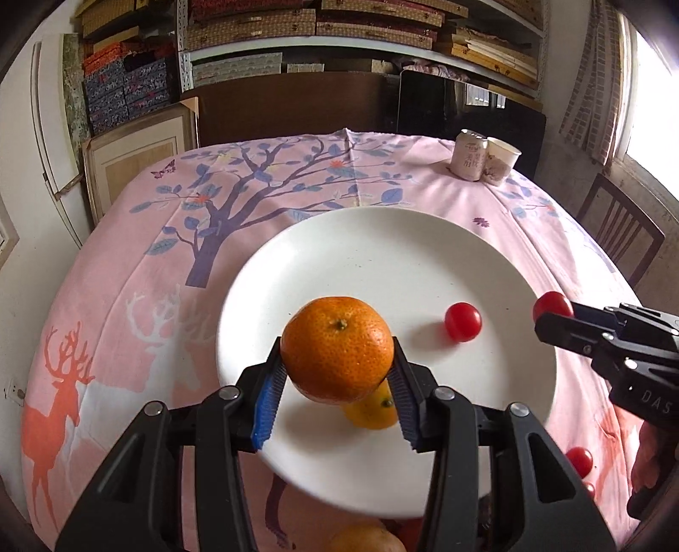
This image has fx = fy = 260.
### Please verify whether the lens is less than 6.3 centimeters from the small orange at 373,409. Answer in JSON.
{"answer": false}

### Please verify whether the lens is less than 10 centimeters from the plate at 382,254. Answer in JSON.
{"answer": false}

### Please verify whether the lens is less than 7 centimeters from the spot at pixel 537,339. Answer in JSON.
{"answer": false}

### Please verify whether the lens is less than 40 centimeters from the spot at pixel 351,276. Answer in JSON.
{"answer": true}

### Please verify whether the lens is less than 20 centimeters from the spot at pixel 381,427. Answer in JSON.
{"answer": true}

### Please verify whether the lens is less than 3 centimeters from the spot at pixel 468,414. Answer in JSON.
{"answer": false}

